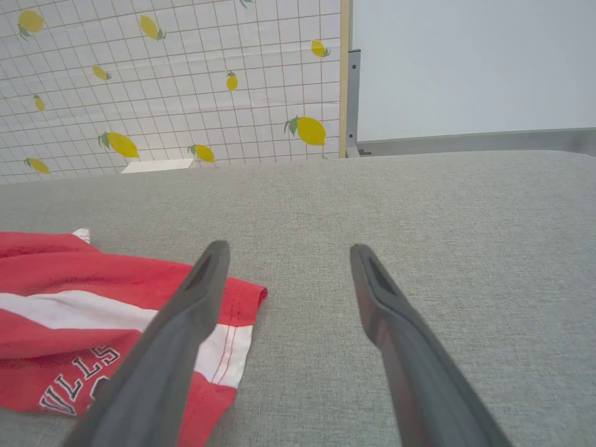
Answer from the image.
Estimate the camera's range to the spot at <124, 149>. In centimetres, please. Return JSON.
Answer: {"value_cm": 94.2}
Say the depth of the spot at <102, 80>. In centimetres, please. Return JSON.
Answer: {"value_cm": 80.9}
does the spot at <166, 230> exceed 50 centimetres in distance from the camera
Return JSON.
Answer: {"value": false}
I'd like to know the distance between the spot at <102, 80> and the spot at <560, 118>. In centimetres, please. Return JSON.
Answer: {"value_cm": 141.6}
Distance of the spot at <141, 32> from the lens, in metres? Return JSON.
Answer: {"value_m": 0.736}
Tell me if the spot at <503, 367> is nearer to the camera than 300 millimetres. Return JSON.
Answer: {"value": true}
